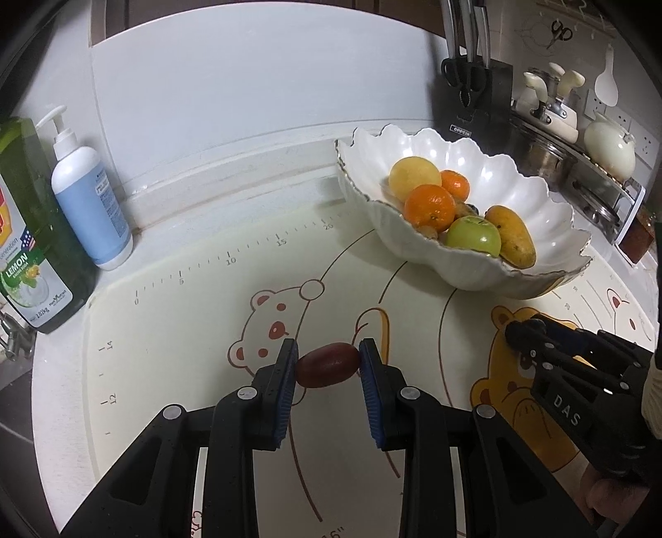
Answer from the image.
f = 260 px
depth of pixel 343,190 (cm): 20
pixel 526,142 distance to camera (cm): 37
camera depth of pixel 230,193 (cm): 29
pixel 370,140 vs pixel 266,242 farther: pixel 370,140
depth reading for pixel 357,99 (cm): 30
pixel 261,379 distance to camera (cm): 9
